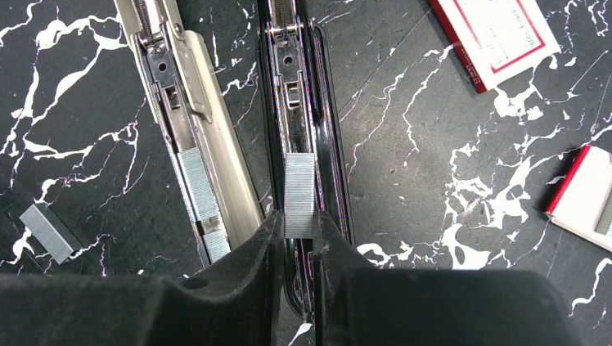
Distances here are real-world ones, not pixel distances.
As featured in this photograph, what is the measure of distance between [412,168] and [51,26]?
0.217 m

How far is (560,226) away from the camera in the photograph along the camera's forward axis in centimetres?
17.0

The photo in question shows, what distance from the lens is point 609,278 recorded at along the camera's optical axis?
175 millimetres

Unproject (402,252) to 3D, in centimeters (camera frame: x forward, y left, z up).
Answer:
(18.7, -5.2, -4.2)

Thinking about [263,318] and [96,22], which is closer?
[263,318]

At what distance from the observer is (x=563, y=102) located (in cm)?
17.5

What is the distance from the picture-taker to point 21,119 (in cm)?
21.0

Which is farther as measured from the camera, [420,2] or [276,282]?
[420,2]

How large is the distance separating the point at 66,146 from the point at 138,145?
4.4 cm

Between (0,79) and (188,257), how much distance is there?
15.1cm

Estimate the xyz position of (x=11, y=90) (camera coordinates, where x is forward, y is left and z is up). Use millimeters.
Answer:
(210, 171, 48)

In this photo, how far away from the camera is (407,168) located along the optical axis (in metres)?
0.185

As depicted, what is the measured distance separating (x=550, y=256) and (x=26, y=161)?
29.7 centimetres

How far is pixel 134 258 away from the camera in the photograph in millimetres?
206

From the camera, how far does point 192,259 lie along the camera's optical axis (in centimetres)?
20.2

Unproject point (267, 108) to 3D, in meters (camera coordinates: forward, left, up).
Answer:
(0.180, 0.019, 0.033)

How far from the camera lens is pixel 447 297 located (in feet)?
0.105

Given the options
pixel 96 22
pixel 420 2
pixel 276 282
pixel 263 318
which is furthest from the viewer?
pixel 96 22

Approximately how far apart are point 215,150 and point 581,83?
188 millimetres

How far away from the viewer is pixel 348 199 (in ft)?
0.610

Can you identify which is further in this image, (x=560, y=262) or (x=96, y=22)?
(x=96, y=22)

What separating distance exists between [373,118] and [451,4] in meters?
0.065

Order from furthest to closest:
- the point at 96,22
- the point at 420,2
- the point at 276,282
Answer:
1. the point at 96,22
2. the point at 420,2
3. the point at 276,282
